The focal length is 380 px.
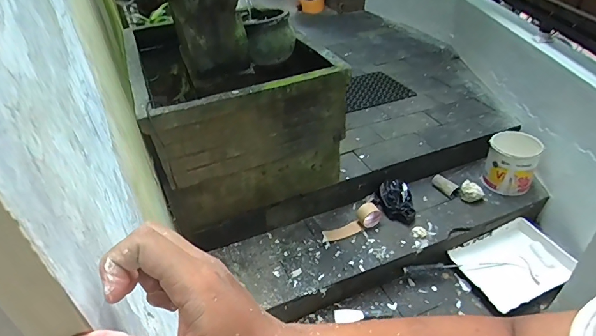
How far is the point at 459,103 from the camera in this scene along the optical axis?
5.857ft

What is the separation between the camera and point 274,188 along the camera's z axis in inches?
51.63

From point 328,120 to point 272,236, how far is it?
482 mm

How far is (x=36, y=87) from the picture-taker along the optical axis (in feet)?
0.82

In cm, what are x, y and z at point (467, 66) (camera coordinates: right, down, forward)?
(88.9, -53.1, 200.4)

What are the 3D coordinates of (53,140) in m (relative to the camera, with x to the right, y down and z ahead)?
(-0.162, -0.018, 0.253)

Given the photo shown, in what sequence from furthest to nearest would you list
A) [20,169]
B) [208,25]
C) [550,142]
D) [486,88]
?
1. [486,88]
2. [550,142]
3. [208,25]
4. [20,169]

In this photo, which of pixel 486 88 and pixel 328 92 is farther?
pixel 486 88

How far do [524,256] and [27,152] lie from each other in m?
1.58

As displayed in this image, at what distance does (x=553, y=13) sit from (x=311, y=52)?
3.500 feet

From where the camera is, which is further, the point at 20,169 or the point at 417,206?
the point at 417,206

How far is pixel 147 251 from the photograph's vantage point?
0.22 m

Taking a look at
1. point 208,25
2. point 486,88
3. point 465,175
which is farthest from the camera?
point 486,88

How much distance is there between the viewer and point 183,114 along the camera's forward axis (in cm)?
99.7

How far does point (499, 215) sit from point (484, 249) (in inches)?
5.86

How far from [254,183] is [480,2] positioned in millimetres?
1605

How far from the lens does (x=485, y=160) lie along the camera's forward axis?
59.92 inches

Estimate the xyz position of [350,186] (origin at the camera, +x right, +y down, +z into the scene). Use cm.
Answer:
(20.2, 7.2, 146.7)

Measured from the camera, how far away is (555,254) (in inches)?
54.60

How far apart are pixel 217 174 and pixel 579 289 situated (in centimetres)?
120.3

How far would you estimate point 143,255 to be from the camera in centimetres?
22.0

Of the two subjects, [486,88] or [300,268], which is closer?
[300,268]

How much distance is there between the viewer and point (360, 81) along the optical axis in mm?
2019
